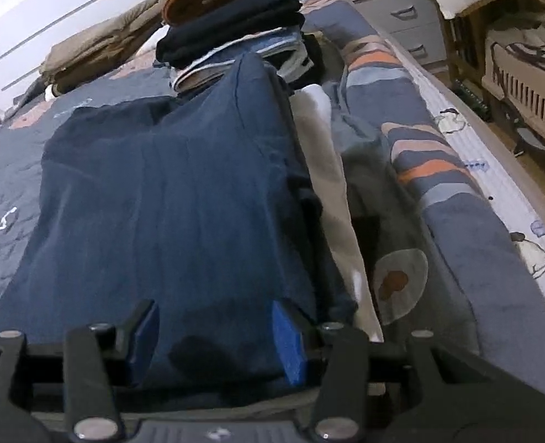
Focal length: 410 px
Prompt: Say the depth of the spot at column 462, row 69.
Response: 1.32 meters.

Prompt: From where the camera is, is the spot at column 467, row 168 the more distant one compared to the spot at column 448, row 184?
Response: Yes.

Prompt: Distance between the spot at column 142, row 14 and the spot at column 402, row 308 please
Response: 1.57 meters.

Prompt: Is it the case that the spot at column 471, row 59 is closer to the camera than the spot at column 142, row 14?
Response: Yes.

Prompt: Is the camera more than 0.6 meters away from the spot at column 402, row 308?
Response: No.

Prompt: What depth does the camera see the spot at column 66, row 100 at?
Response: 1.35 meters.

